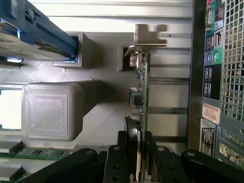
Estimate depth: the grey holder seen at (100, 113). Approx. 225 mm.
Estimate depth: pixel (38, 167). Approx. 231 mm.
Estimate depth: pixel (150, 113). Approx. 230 mm.
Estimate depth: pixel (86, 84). Approx. 150 mm.
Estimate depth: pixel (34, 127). Approx. 84 mm.
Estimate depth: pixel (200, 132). Approx. 212 mm.
